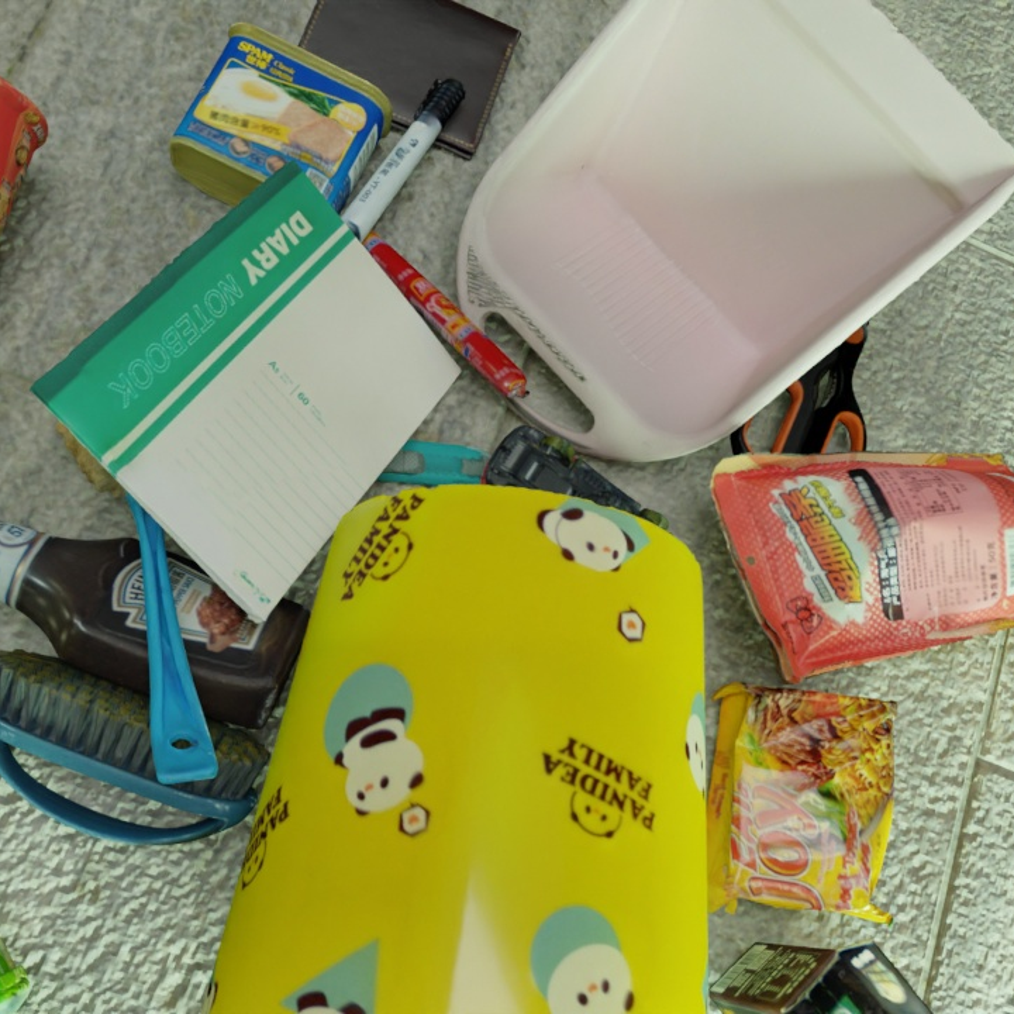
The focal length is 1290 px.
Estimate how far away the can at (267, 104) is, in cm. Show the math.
Opposite edges: (199, 89), (361, 175)
Physical size: about 10.5 cm
Size in the image = sqrt((361 - 199)^2 + (175 - 89)^2) = 183 px
Depth = focal length * physical size / size in the image = 1290 * 10.5 / 183 = 74.0 cm
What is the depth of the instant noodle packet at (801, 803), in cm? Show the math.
Opposite edges: (801, 688), (801, 909)
Physical size: about 12.2 cm
Size in the image = 909 - 688 = 221 px
Depth = focal length * physical size / size in the image = 1290 * 12.2 / 221 = 71.2 cm
